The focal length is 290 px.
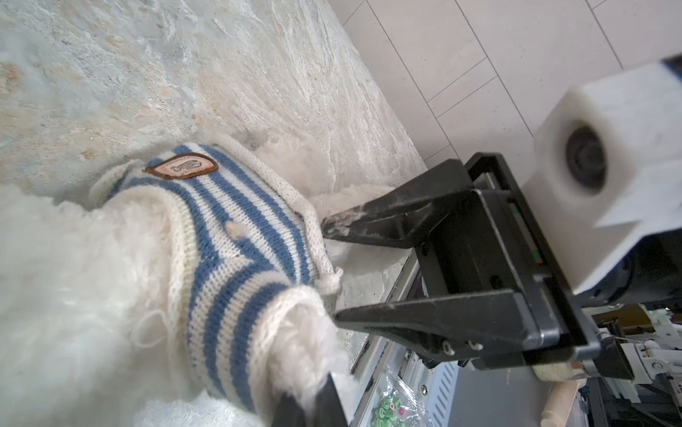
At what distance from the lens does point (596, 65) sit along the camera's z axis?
1.702 feet

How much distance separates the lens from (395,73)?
640 mm

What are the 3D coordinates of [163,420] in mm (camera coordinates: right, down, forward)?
(-105, 114, 155)

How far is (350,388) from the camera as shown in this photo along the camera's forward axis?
3.43 inches

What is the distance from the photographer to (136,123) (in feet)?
0.683

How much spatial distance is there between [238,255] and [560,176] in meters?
0.126

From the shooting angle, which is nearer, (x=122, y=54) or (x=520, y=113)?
(x=122, y=54)

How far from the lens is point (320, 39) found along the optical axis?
493mm

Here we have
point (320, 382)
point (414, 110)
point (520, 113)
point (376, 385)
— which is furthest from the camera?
point (414, 110)

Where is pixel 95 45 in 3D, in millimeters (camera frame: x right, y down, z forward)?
(-194, -125, 207)

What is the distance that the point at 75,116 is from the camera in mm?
179

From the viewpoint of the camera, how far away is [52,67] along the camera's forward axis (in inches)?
7.04

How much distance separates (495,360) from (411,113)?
1.861ft

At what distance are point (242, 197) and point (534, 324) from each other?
14.1cm

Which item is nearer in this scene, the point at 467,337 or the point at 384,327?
the point at 467,337

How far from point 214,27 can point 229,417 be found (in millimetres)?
357

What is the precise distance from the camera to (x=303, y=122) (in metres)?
0.368

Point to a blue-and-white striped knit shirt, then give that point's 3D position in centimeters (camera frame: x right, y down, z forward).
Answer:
(232, 232), at (-4.9, 0.8, 12.2)
